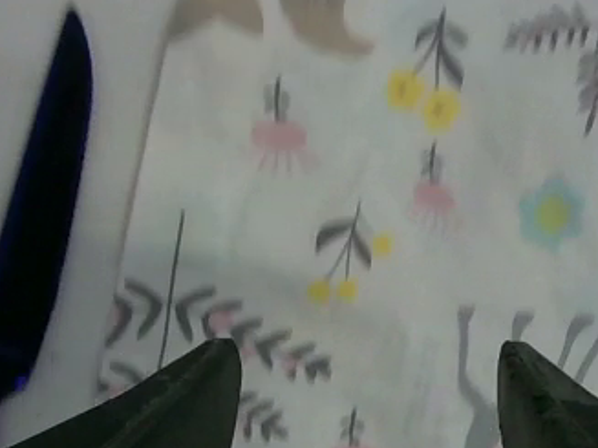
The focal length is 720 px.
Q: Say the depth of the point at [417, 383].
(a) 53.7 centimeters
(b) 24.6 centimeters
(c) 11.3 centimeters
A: b
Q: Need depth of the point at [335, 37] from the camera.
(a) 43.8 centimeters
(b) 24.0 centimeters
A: b
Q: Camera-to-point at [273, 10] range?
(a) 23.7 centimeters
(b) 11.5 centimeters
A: a
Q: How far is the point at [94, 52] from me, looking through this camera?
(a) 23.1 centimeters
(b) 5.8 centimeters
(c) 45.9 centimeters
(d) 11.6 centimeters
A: a
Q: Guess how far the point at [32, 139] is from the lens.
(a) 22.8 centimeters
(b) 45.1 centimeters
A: a
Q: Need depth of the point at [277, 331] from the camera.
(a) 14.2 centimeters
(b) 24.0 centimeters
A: b
